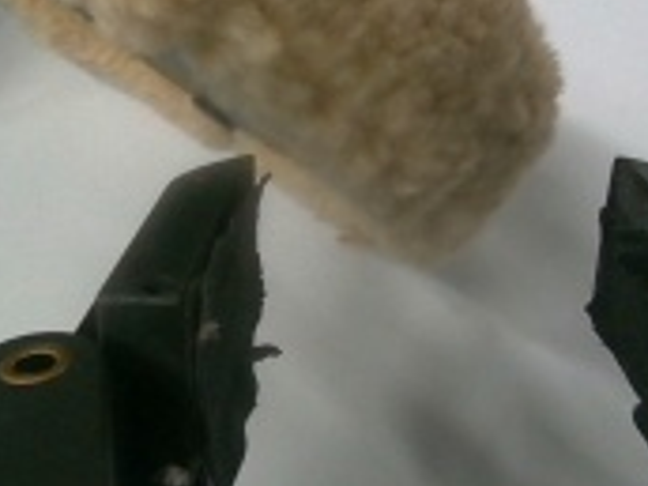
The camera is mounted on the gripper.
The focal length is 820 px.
Compared with pixel (x=318, y=216), is pixel (x=5, y=356) closer to the camera? Return a boolean.
=> True
For the log: distance between pixel (x=220, y=239) and pixel (x=5, y=356)?
=> 1 inch
Please tell me the depth of pixel (x=220, y=239) as seen from the camera.
=> 3 inches
